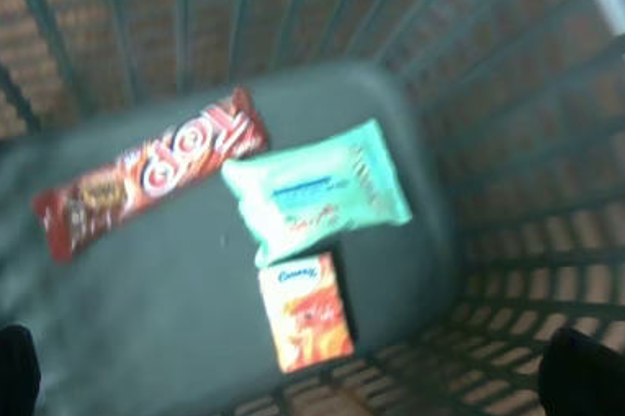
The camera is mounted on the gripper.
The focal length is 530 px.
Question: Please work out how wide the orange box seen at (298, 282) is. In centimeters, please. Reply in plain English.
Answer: The orange box seen at (298, 282) is roughly 5.3cm across.

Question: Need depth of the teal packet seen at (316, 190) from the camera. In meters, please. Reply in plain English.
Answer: In camera coordinates, the teal packet seen at (316, 190) has a depth of 0.406m.

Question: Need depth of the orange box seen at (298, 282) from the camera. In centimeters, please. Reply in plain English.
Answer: From the lens, the orange box seen at (298, 282) is about 38.3cm away.

